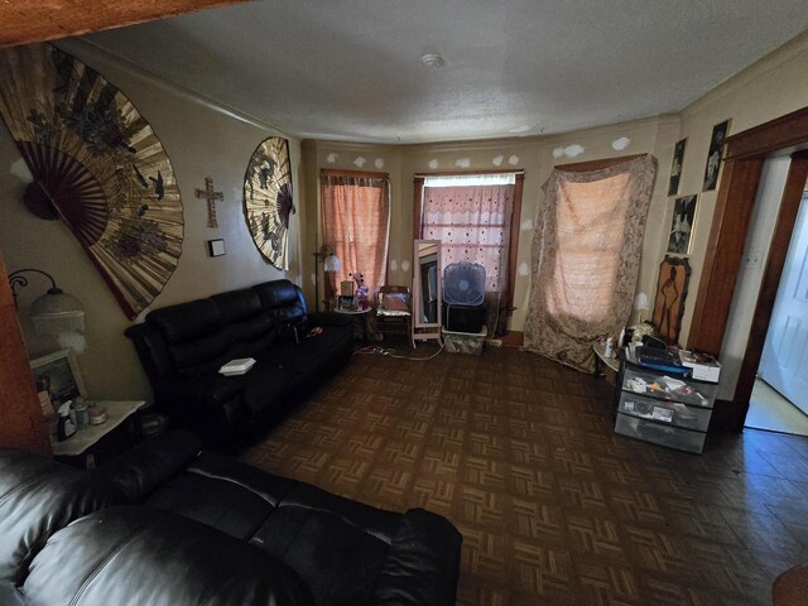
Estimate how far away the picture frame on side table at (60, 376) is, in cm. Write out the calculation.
Opposite edges: (50, 353), (65, 400)
Real size ≈ 26.4 cm
Apparent size = sqrt((65 - 50)^2 + (400 - 353)^2) = 49 px
Focal length ≈ 330 px
Depth = focal length * real size / apparent size = 330 * 26.4 / 49 = 177.8 cm
